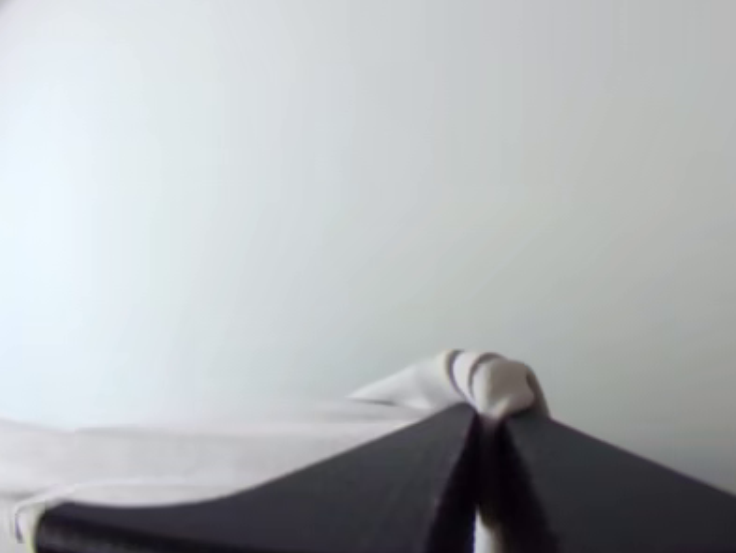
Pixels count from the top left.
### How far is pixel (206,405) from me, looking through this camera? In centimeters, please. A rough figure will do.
approximately 72 centimeters

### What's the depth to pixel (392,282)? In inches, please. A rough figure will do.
approximately 23 inches

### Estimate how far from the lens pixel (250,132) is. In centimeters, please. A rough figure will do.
approximately 64 centimeters

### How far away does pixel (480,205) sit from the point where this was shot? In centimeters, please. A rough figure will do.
approximately 53 centimeters

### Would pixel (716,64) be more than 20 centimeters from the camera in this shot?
yes

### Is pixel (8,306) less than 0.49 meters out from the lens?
no

